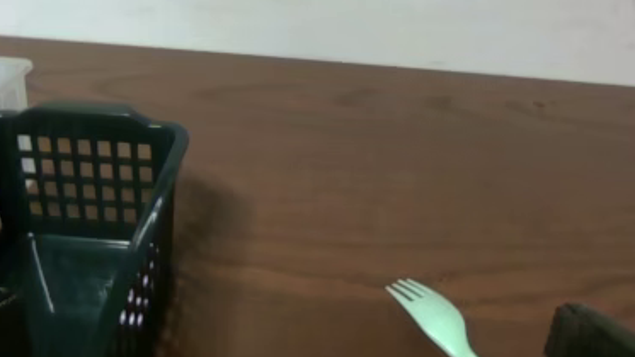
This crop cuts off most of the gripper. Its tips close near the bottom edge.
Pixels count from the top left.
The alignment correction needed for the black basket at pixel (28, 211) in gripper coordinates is 161 mm to the left and 113 mm down.
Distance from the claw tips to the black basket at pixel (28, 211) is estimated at 296 mm.
